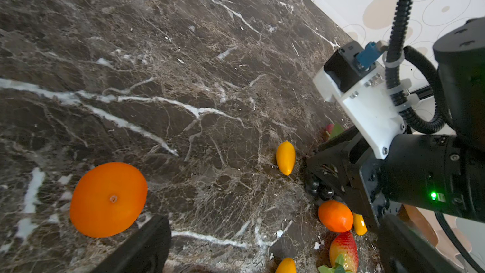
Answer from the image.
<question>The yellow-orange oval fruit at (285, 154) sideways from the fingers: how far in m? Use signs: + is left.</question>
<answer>-0.017</answer>
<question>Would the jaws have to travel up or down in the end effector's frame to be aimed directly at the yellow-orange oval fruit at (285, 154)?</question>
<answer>down</answer>
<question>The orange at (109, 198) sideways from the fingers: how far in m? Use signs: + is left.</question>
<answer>0.104</answer>
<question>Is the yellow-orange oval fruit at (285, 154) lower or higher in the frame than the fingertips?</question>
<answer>higher</answer>
